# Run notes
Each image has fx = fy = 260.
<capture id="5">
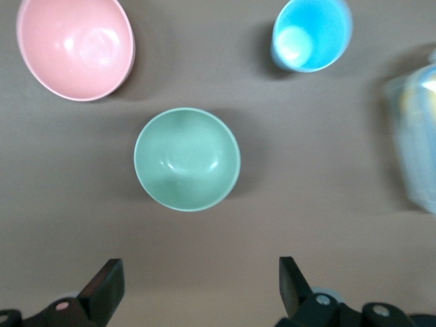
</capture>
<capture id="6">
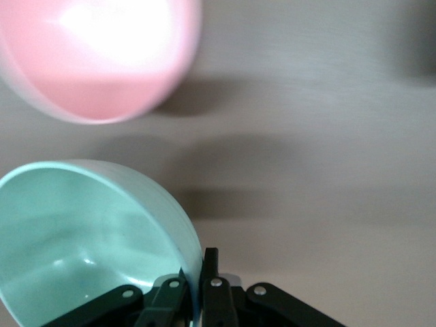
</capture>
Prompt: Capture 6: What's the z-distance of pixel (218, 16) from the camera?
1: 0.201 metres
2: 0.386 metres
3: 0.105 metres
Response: 1

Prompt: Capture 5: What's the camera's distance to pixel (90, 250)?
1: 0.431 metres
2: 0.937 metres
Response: 1

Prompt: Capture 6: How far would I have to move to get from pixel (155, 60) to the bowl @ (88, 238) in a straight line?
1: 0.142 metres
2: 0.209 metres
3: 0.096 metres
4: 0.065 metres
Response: 1

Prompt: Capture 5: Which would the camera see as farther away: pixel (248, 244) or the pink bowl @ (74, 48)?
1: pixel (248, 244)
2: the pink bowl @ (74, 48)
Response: 1

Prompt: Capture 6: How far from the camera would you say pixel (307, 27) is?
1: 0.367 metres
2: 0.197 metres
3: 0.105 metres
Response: 2

